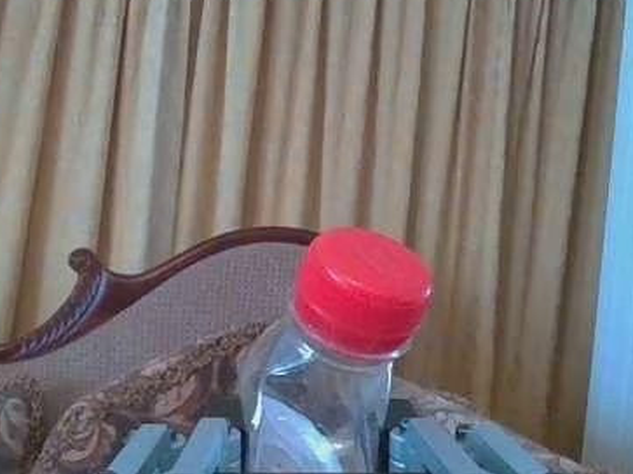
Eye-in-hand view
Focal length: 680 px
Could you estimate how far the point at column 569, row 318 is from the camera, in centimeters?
261 cm
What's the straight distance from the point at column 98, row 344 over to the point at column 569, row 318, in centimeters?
178 cm
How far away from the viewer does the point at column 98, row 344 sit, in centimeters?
162 cm
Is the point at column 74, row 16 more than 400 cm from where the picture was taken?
No
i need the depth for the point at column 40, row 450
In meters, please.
1.43 m
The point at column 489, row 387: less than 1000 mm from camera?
No
